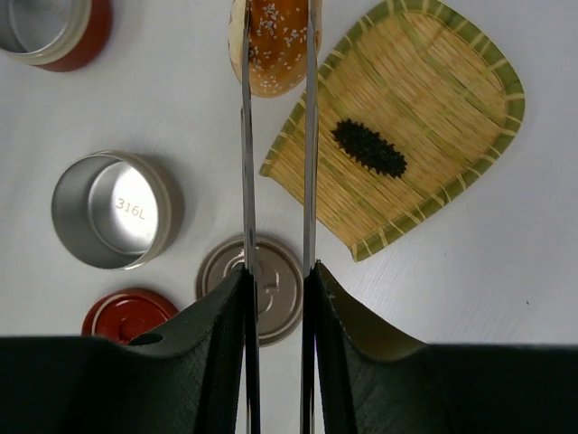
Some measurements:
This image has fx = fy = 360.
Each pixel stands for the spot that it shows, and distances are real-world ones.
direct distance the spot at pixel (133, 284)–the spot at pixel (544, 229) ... 0.424 meters
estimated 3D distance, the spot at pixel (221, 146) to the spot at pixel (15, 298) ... 0.306 meters
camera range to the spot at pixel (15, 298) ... 0.409 meters
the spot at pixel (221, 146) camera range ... 0.359 meters
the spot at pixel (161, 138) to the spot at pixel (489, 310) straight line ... 0.375 meters
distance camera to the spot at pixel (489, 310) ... 0.349 meters
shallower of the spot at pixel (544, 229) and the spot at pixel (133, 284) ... the spot at pixel (544, 229)
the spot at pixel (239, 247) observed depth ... 0.362 meters
